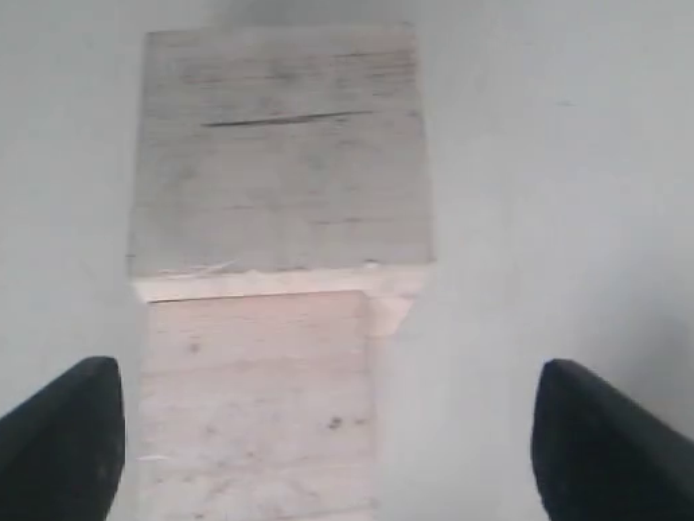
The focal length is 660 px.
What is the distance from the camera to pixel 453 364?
0.25 meters

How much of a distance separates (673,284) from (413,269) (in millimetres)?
138

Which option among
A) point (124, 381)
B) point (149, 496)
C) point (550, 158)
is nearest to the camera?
point (149, 496)

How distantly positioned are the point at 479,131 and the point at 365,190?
0.12 meters

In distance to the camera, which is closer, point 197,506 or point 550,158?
point 197,506

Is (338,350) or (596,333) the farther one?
(596,333)

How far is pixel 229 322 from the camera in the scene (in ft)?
0.60

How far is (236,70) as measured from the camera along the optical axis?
0.624ft

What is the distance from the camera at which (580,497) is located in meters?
0.10

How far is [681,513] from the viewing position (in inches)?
3.10

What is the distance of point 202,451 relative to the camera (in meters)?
0.17

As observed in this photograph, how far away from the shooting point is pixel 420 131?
0.615ft

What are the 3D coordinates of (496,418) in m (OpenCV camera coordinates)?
(0.053, 0.055, 0.241)

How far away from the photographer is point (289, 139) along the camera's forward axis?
184mm

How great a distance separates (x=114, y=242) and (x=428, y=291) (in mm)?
122

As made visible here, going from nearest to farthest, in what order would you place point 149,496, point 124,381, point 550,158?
point 149,496 → point 124,381 → point 550,158

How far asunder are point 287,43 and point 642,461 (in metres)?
0.15

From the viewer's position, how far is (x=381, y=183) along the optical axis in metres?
0.18

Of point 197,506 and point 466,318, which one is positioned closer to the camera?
point 197,506

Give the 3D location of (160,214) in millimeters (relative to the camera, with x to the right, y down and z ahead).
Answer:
(-49, -12, 174)

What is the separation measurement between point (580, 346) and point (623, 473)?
16.6 centimetres

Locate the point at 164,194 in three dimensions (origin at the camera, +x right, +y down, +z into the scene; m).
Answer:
(-0.049, -0.018, 0.176)

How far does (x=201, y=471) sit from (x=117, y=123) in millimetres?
160
